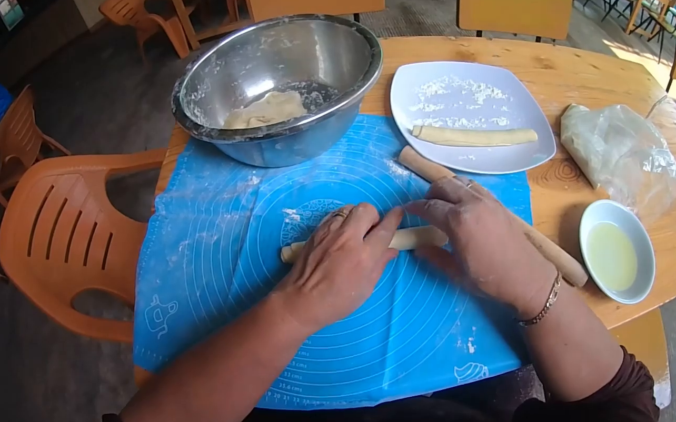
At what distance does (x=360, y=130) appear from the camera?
437 millimetres

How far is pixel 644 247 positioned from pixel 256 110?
21.38 inches

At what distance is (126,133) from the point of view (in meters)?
1.58

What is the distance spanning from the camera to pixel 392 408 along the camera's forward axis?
347 mm

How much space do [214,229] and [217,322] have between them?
11.6 centimetres

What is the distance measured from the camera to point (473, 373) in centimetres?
27.2

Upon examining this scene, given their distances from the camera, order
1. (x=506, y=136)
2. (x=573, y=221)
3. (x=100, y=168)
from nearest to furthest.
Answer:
(x=573, y=221) → (x=506, y=136) → (x=100, y=168)

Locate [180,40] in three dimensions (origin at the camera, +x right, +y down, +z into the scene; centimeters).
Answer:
(-99.3, -108.3, 166.4)

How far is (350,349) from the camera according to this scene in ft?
0.97

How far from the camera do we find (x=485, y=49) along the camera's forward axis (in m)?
0.53

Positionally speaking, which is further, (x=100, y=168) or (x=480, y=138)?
(x=100, y=168)

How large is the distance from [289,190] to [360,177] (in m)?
0.09

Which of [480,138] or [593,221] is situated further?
[480,138]

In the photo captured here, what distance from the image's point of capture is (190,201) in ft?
1.30

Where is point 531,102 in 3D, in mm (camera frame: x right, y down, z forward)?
(304, -178, 428)

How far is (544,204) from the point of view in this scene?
352 mm

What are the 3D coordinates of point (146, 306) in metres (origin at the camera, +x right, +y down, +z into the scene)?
(-0.237, 0.113, 0.336)

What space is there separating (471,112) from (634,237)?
0.960 ft

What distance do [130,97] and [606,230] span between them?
2.29 m

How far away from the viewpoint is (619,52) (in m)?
1.46

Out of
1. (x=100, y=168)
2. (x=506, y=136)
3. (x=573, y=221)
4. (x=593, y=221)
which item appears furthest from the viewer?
(x=100, y=168)

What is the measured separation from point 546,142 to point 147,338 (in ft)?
1.93
